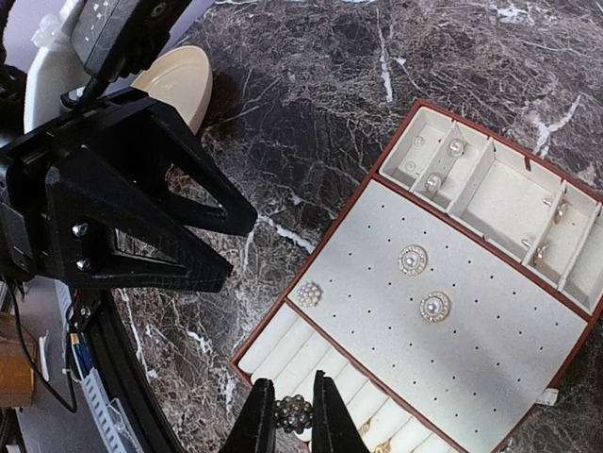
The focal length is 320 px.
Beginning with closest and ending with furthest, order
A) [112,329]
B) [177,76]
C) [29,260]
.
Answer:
[29,260] < [112,329] < [177,76]

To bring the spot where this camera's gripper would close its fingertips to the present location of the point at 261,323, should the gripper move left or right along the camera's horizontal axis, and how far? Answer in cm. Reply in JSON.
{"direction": "left", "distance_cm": 2.0}

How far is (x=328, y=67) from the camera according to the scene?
0.26 meters

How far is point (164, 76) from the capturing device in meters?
0.37

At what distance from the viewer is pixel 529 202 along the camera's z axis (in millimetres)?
149

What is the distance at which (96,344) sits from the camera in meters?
0.31

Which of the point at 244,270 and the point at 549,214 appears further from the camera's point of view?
the point at 244,270

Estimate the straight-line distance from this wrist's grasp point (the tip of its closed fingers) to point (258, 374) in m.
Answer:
0.10

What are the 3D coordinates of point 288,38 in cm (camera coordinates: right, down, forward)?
(-0.4, -19.3, 29.2)

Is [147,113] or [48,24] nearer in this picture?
[48,24]

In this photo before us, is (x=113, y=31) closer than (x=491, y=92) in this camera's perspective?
Yes

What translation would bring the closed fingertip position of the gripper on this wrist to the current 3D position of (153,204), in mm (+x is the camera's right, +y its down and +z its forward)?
(-53, -60, 20)

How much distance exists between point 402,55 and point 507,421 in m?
0.26

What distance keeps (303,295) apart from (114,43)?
0.507ft

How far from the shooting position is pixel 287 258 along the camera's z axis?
22.5 centimetres

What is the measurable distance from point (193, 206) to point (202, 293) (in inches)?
4.20

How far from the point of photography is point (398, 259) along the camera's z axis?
0.546 feet

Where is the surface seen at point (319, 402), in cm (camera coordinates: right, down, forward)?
(0.7, 4.6, 7.6)

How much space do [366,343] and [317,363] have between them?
0.03m

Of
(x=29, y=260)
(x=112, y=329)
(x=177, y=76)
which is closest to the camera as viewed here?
(x=29, y=260)

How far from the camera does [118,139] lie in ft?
0.42

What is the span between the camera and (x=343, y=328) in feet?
0.56

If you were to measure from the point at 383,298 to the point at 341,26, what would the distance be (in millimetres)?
247

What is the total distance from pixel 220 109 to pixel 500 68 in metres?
0.26

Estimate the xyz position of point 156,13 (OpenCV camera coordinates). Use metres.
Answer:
(-0.047, -0.074, 0.089)

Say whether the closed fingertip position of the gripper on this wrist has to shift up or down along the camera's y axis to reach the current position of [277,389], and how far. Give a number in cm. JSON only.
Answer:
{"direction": "down", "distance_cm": 4.6}

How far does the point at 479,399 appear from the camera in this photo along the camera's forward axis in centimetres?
12.5
